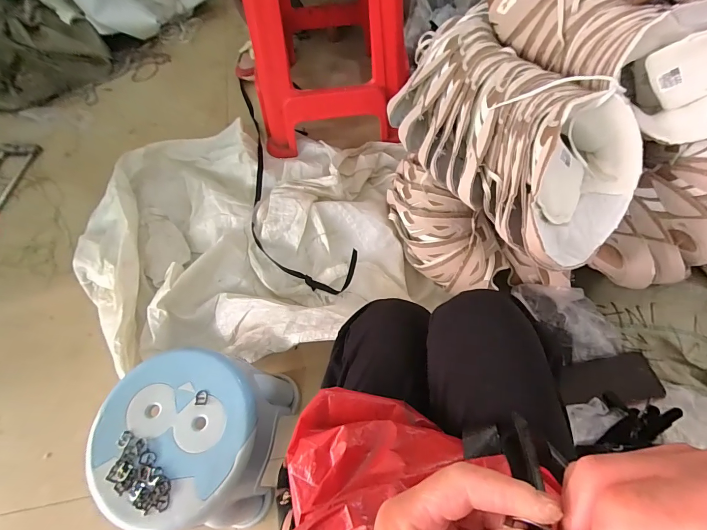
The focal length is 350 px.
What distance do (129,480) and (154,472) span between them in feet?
0.11

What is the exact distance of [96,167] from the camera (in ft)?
2.99

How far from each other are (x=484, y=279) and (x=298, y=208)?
0.41 m

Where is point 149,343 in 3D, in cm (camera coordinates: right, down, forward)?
(-40.0, 15.5, 68.8)

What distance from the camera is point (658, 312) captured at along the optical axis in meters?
0.57

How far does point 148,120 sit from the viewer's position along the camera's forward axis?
1.06 metres

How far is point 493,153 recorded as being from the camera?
548mm

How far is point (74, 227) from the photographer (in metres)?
0.86

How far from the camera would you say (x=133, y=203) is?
821mm

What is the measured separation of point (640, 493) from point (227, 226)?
801 millimetres

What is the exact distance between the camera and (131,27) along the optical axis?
3.639 ft

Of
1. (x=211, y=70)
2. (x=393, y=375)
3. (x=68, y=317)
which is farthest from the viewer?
(x=211, y=70)

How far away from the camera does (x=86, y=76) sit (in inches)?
43.03

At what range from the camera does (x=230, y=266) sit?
2.454 ft

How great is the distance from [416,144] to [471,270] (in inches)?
10.71

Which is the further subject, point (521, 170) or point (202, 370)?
point (202, 370)

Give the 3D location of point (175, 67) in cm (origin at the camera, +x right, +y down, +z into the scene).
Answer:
(-58.0, -64.5, 114.4)

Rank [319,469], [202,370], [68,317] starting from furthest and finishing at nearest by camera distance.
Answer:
[68,317]
[202,370]
[319,469]

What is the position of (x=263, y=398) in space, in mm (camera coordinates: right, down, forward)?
(-141, 209, 547)

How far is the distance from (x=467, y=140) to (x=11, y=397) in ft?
3.43

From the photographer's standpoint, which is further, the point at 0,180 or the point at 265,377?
the point at 0,180

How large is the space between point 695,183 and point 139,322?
1.00 meters

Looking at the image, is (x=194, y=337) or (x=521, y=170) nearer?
(x=521, y=170)
